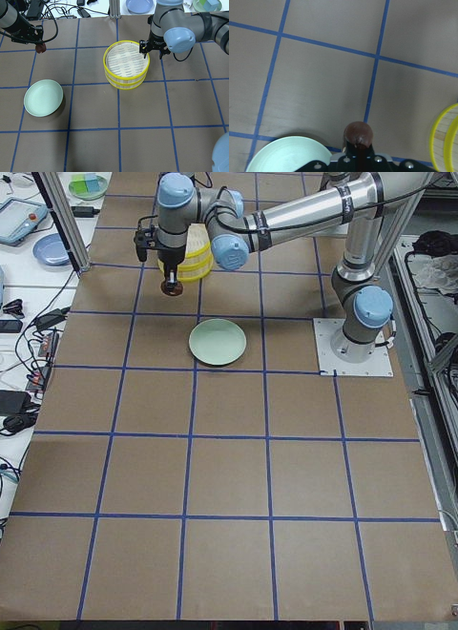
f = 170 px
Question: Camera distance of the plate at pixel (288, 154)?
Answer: 37.4 centimeters

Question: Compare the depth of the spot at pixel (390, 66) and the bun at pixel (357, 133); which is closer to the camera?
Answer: the bun at pixel (357, 133)

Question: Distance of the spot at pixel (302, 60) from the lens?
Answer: 39.3 centimeters

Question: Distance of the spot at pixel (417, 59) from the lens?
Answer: 43.1 centimeters

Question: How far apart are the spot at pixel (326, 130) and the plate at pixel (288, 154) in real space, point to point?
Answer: 9.9 centimeters

